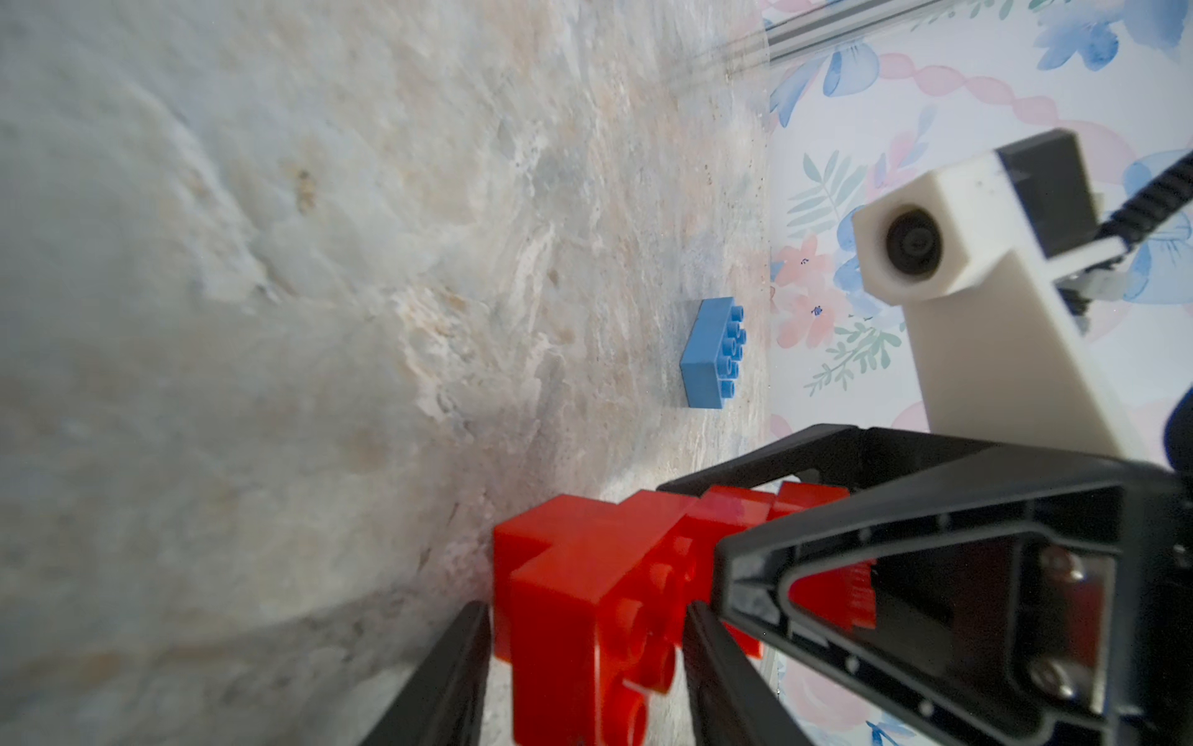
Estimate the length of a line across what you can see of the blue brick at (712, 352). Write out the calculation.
Actual size ≈ 6.7 cm
Opposite edges: (702, 407), (723, 298)
Size in the image = √((723 − 702)² + (407 − 298)²) = 111 px
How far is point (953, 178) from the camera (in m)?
0.109
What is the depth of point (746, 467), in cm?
14.5
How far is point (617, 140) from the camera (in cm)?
16.2
